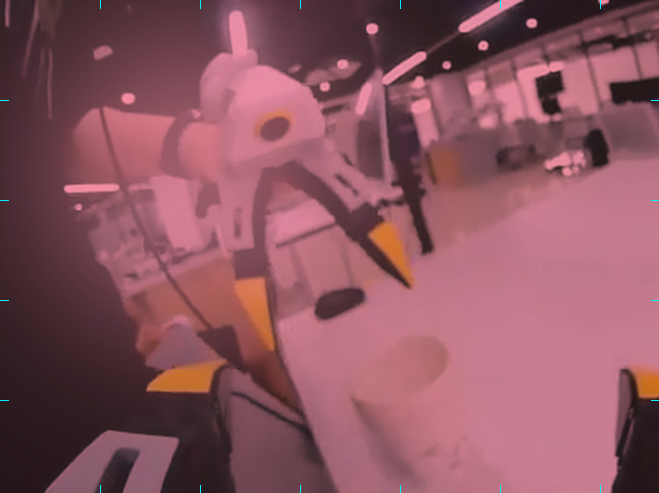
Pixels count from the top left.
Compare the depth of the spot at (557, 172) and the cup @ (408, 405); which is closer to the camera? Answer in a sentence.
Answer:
The cup @ (408, 405) is closer to the camera.
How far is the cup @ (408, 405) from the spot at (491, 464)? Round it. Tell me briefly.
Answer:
0.1 m or so.
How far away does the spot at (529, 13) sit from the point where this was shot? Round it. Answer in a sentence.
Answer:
It's 3.9 m away.
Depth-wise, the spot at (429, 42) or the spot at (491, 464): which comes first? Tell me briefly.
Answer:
the spot at (491, 464)
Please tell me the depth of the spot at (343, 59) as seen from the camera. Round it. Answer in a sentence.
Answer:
That's 5.0 m.
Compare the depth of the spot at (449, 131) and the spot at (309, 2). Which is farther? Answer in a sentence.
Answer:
I'd go with the spot at (449, 131).
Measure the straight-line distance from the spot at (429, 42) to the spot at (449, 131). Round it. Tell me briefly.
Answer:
~1.5 m
